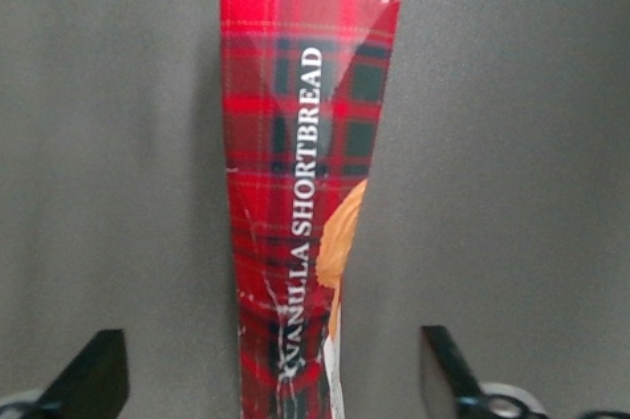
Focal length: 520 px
Does the end effector have to travel left to line up with the box at (312, 188)? (Y/N)
N
Give the depth of the box at (312, 188) relative to the camera. A rough figure will do.
about 0.11 meters
